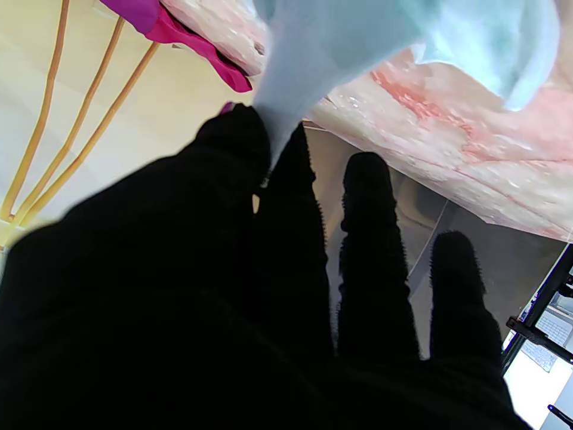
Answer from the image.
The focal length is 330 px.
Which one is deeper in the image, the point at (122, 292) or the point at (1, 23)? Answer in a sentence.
Of the point at (1, 23) and the point at (122, 292), the more distant from the viewpoint is the point at (1, 23).

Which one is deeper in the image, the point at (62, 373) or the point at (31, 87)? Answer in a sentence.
Of the point at (31, 87) and the point at (62, 373), the more distant from the viewpoint is the point at (31, 87).

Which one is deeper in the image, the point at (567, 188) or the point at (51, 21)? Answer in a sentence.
Of the point at (51, 21) and the point at (567, 188), the more distant from the viewpoint is the point at (51, 21).

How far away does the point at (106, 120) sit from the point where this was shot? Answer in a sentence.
The distance from the camera to the point at (106, 120) comes out to 56.0 centimetres.

